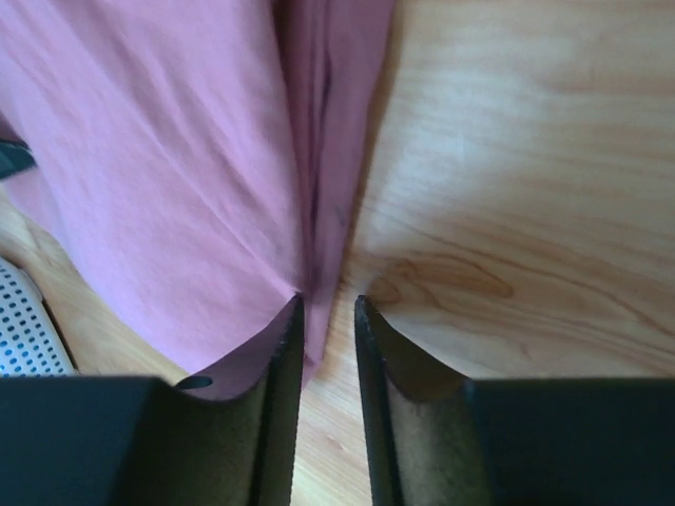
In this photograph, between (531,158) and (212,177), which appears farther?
(212,177)

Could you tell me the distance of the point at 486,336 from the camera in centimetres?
12.2

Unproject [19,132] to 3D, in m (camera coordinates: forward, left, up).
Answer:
(0.241, 0.187, 0.071)

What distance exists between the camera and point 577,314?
103 mm

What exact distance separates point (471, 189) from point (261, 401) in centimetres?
7.5

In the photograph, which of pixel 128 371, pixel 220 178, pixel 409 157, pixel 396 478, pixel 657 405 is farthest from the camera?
pixel 128 371

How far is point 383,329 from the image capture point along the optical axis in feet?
0.360

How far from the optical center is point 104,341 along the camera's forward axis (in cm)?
39.8

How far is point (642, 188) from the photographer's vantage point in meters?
0.084

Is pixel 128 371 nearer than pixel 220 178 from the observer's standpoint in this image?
No

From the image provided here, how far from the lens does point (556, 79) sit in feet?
0.280

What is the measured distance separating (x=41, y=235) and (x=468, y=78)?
42.7 cm

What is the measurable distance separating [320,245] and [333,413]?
0.094 meters

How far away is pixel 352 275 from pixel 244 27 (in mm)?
85

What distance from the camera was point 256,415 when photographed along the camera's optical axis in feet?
0.202

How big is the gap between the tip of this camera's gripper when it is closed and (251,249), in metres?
0.036

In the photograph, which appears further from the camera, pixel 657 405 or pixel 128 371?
pixel 128 371

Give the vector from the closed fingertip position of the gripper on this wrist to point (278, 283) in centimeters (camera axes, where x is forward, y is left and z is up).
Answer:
(0.7, 1.9, 0.8)

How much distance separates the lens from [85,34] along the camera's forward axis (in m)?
0.163

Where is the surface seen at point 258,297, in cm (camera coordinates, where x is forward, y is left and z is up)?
(16.9, 3.0, -1.9)

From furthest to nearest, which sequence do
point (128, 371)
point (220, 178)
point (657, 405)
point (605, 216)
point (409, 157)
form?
point (128, 371) > point (220, 178) > point (409, 157) > point (605, 216) > point (657, 405)

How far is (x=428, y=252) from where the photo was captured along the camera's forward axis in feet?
0.404

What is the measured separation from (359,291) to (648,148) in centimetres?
9.3

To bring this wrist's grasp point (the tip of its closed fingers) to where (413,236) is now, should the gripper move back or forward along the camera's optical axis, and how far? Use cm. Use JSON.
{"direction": "back", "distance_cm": 2.5}

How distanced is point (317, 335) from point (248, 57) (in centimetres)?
10.3

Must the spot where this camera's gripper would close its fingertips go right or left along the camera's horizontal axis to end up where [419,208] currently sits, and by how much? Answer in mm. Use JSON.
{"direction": "right", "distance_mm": 26}

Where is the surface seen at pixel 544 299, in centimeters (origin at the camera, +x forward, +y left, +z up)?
(10.6, -5.6, -1.3)
